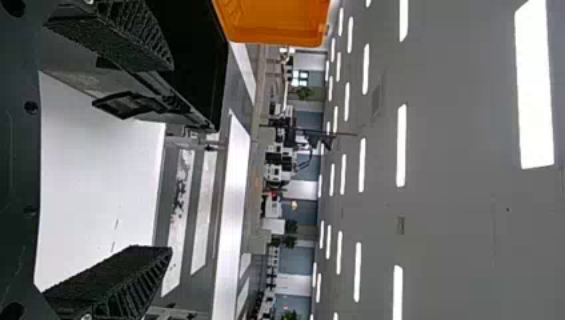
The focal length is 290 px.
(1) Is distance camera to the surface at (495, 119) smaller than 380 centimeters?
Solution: Yep.
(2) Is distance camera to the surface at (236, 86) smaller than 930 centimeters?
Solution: Yep.
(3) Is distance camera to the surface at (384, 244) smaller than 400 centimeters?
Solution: Nope.
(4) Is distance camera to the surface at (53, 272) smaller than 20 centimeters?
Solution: Nope.
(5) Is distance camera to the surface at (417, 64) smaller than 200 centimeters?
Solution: Nope.
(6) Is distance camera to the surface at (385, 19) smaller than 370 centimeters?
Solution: Nope.
